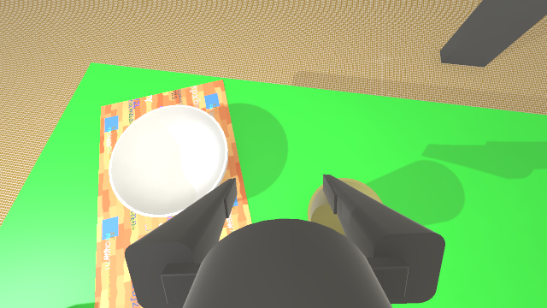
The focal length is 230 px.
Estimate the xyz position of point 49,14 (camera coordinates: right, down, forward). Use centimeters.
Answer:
(-138.0, -85.7, 139.2)

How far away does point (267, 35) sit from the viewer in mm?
1272

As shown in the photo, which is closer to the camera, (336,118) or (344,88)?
(336,118)

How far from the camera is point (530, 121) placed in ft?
1.224

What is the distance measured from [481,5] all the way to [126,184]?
1.401m

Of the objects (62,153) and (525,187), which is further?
(62,153)

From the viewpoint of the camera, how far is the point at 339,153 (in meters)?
0.365

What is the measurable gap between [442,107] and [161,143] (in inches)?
18.68

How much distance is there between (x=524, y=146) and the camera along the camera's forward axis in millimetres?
358

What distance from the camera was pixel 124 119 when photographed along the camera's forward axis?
0.400 m

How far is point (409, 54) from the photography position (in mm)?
1192

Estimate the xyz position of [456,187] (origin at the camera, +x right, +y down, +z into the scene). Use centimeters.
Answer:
(27.6, 5.1, 33.9)

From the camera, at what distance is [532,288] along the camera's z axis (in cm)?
29.2

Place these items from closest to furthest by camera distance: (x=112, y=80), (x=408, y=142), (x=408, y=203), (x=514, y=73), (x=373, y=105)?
1. (x=408, y=203)
2. (x=408, y=142)
3. (x=373, y=105)
4. (x=112, y=80)
5. (x=514, y=73)

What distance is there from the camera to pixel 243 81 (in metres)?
0.421

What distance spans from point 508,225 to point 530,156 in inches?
4.85

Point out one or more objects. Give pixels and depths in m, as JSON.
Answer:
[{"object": "bowl", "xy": [167, 160], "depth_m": 0.365}]

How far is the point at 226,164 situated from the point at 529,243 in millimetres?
429
